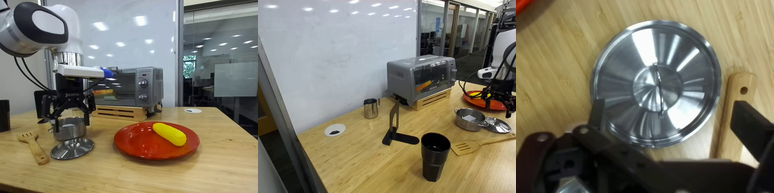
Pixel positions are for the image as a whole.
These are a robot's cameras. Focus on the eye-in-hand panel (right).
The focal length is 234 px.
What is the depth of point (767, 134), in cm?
12.4
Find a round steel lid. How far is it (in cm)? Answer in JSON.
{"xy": [626, 85], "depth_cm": 21.5}
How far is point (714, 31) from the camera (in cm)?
21.3
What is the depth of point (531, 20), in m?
0.200
